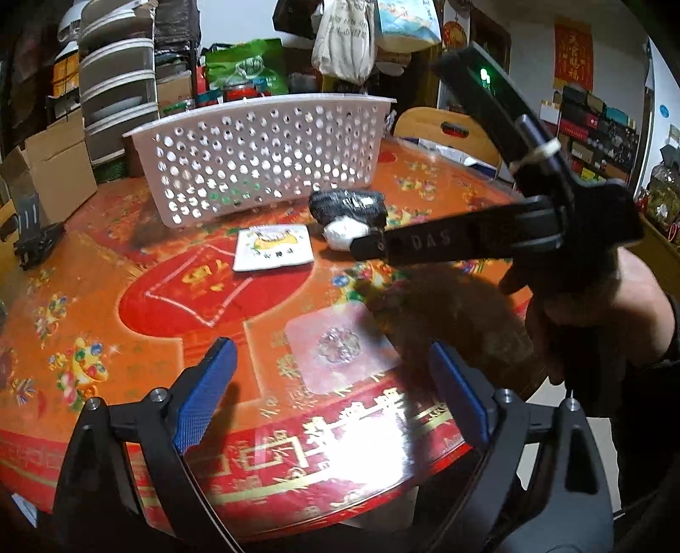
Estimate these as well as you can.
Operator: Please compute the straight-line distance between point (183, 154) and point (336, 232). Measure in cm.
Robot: Taking depth into account, point (183, 154) and point (336, 232) are 16.4 cm apart.
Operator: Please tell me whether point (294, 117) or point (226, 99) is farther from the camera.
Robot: Between point (294, 117) and point (226, 99), the object deeper in the scene is point (226, 99).
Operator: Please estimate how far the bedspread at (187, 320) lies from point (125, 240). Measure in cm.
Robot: I can't find the bedspread in this picture.
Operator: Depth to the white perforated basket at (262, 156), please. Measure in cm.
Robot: The depth of the white perforated basket at (262, 156) is 23.9 cm.
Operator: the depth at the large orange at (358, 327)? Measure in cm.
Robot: This image doesn't seem to have a large orange in it.
